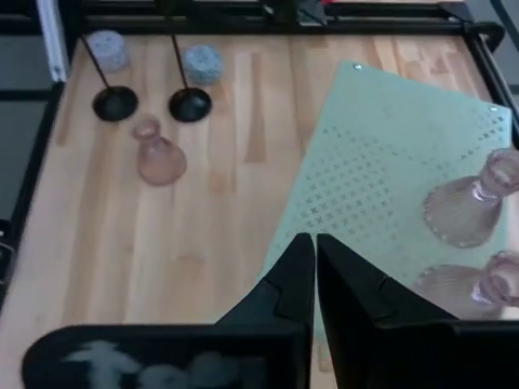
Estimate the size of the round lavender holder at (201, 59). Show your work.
True size ≈ 6.2 cm
Edge pixels: (202, 45), (202, 84)
Apparent size = 84 - 45 = 39 px
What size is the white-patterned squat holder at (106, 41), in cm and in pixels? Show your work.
True size ≈ 6.9 cm
Edge pixels: (100, 30), (120, 70)
Apparent size = √((120 - 100)² + (70 - 30)²) = 45 px
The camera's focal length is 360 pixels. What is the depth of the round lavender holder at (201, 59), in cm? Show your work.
Distance = focal length · true size / apparent size = 360 · 6.2 / 39 = 57.2 cm
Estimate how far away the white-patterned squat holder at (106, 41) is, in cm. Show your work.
Distance = focal length · true size / apparent size = 360 · 6.9 / 45 = 55.2 cm
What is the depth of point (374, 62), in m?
0.640
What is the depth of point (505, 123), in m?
0.411
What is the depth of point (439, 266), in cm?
32.0
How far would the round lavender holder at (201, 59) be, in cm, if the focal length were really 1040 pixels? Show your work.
Distance = focal length · true size / apparent size = 1040 · 6.2 / 39 = 165.3 cm
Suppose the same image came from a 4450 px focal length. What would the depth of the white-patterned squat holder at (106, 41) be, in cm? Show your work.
Distance = focal length · true size / apparent size = 4450 · 6.9 / 45 = 682.3 cm
